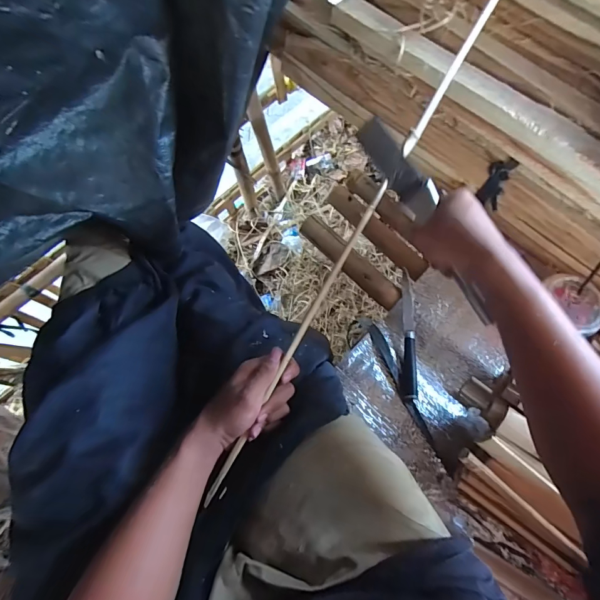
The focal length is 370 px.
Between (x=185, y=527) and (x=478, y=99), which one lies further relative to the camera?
(x=478, y=99)

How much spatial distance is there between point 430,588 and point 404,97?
0.699 meters

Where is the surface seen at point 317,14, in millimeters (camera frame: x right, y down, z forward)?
(34, -538, 693)

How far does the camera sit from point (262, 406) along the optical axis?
16.39 inches

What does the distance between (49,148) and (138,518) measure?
0.455m

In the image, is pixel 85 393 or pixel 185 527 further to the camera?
pixel 85 393

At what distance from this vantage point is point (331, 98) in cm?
73.7

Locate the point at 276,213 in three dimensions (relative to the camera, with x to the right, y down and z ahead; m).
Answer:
(-0.083, -0.303, 1.295)

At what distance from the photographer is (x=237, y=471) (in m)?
0.424

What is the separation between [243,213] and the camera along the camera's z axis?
1.312 m

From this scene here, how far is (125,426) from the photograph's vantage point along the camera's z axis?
1.379 feet

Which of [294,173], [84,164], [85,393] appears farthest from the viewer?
[294,173]

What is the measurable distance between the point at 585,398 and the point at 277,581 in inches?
12.83

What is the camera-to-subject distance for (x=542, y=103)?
54.6cm

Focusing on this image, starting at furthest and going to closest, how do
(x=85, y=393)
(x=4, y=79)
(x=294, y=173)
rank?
(x=294, y=173), (x=85, y=393), (x=4, y=79)

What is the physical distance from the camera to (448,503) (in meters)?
0.538

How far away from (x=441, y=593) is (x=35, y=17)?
2.080 feet

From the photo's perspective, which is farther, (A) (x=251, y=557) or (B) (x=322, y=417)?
(B) (x=322, y=417)

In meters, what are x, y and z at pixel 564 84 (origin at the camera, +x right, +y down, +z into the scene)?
(0.404, -0.329, 0.562)

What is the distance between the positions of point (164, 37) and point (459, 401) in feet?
2.130

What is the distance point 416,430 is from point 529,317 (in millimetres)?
301

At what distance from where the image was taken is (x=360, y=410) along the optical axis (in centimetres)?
58.3

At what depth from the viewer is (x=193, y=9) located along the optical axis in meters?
0.419
